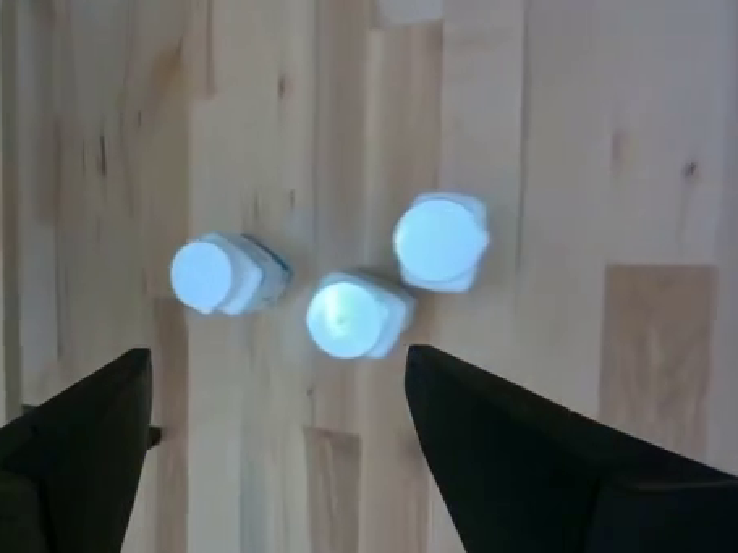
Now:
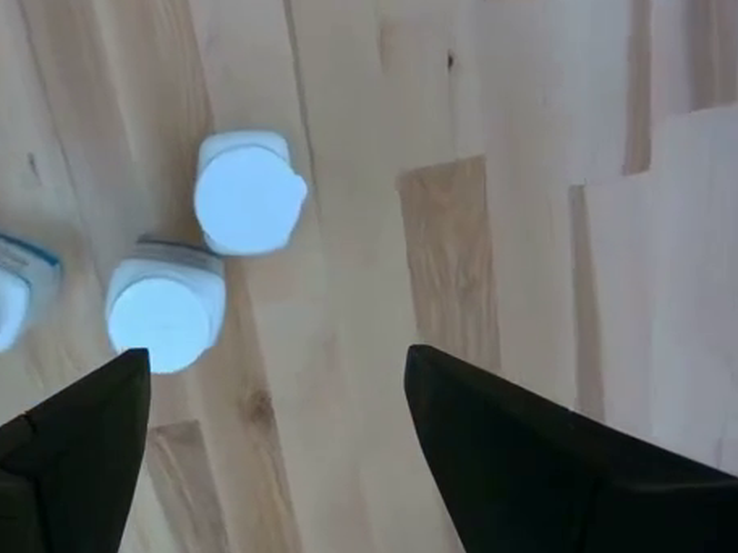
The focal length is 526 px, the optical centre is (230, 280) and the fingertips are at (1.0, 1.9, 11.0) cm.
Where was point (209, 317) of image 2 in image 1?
[383, 326]
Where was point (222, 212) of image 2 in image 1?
[415, 247]
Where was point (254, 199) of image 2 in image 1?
[441, 238]
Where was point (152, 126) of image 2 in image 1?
[387, 186]
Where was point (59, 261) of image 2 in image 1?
[289, 269]
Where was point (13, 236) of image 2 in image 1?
[264, 245]
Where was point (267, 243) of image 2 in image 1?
[446, 277]
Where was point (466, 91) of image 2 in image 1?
[704, 201]
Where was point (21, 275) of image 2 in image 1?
[261, 265]
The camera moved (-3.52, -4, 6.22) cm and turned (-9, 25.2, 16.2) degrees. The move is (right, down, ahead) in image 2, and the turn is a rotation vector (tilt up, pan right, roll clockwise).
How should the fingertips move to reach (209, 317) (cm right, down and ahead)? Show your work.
In image 1: (383, 326)
Lens distortion: small
Without the rotation = (383, 326) rotated by (9, -25.2, -16.2) degrees = (144, 232)
Parallax in y = 232 - 317 = -85 px
Pixels from centre = 232 - 280 = -48 px
Depth = (focal length × move down - pixels from centre × move ahead) / parallax = (526 × (-4) - (-48) × 6.22) / (-85) = (-2104 - (-298.56)) / (-85) = -1805.44 / (-85) = 21.2 cm
Right of the camera = (x - centre x) × depth / focal length = (209 - 230) × 21.2 / 526 = -0.8 cm
Down from the camera = (y - centre y) × depth / focal length = (317 - 280) × 21.2 / 526 = 1.5 cm
From the fingertips = (right, down, depth) - fingertips = (-0.8, 1.5, 21.2) - (1.0, 1.9, 11.0) = (-1.8, -0.4, 10.2) cm
Would the fingertips close on that exact spot? no
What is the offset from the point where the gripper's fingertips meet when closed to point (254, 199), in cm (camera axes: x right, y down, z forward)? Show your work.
In image 1: (441, 238)
Lens distortion: small
Without the rotation = (441, 238) rotated by (9, -25.2, -16.2) degrees = (174, 135)
Parallax in x = 174 - 254 = -80 px
Pixels from centre = 174 - 230 = -56 px
Depth = (focal length × move right - pixels from centre × move ahead) / parallax = (526 × (-3.52) - (-56) × 6.22) / (-80) = (-1851.52 - (-348.32)) / (-80) = -1503.2 / (-80) = 18.8 cm
Right of the camera = (x - centre x) × depth / focal length = (254 - 230) × 18.8 / 526 = 0.9 cm
Down from the camera = (y - centre y) × depth / focal length = (199 - 280) × 18.8 / 526 = -2.9 cm
From the fingertips = (right, down, depth) - fingertips = (0.9, -2.9, 18.8) - (1.0, 1.9, 11.0) = (-0.1, -4.8, 7.8) cm
Would the fingertips close on that exact spot? no
